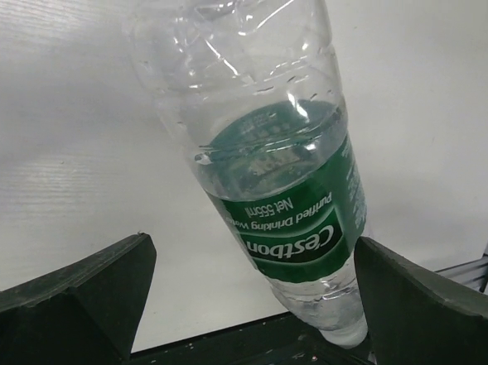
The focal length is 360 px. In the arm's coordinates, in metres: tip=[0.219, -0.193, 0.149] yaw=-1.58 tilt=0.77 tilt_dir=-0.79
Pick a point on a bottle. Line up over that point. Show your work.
Bottle: pixel (265, 175)
Where the gripper would land: (238, 231)
Offset right in the image ≈ 0.008 m
Offset up in the image ≈ 0.027 m
Image right, in the arm's axes = (cos(yaw), sin(yaw)) = (cos(-1.58), sin(-1.58)) = (-0.009, -1.000)
Image up, in the arm's axes = (-sin(yaw), cos(yaw)) = (1.000, -0.009)
Move = offset right * image right + offset up * image up = 0.008 * (-0.009, -1.000) + 0.027 * (1.000, -0.009) = (0.027, -0.008) m
New position = tip + move = (0.219, -0.193) + (0.027, -0.008) = (0.246, -0.201) m
Length of the move = sqrt(0.027^2 + (-0.008)^2) = 0.028 m
Lined up already (within 0.02 m)? 0.028 >= 0.02, so no
